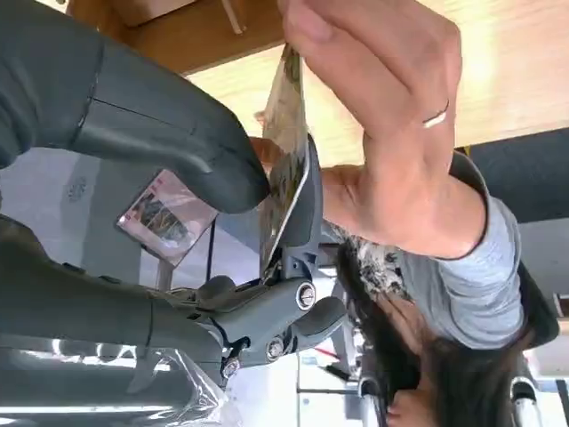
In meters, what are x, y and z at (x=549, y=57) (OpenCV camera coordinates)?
(0.280, -0.165, 0.418)

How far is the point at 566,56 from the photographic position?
419mm

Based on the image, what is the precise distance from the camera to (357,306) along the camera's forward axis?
83.8 centimetres

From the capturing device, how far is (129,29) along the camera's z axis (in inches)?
11.26

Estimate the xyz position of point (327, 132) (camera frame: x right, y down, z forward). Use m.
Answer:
(0.058, -0.110, 0.530)

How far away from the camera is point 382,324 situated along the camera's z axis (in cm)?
79.4

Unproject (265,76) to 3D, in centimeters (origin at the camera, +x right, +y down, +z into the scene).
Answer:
(-2.2, -15.5, 43.4)

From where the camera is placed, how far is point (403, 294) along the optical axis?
70.7 centimetres

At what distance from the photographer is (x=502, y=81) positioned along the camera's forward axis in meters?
0.448

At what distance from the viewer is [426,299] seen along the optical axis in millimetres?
652

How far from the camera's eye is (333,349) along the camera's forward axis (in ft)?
10.091

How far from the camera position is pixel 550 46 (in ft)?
1.330
